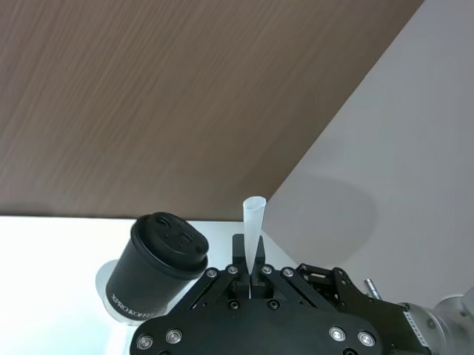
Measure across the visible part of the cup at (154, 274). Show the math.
True span ~ 11.6 cm
Edge pixels: (132, 320), (182, 220)
Apparent span = sqrt((182 - 132)**2 + (320 - 220)**2) = 112 px
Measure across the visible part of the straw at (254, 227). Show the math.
True span ~ 3.5 cm
Edge pixels: (254, 196), (254, 259)
Apparent span = 259 - 196 = 63 px
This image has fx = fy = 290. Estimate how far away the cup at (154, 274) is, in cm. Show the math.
Depth = focal length * true span / apparent span = 290 * 11.6 / 112 = 30.0 cm
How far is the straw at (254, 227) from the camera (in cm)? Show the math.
Depth = focal length * true span / apparent span = 290 * 3.5 / 63 = 16.1 cm
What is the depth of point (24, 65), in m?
0.248
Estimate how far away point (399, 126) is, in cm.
66.5
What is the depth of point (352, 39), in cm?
59.5
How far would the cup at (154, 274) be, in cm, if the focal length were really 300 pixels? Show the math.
Depth = focal length * true span / apparent span = 300 * 11.6 / 112 = 31.1 cm
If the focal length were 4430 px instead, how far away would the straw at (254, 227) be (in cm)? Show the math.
Depth = focal length * true span / apparent span = 4430 * 3.5 / 63 = 246.1 cm
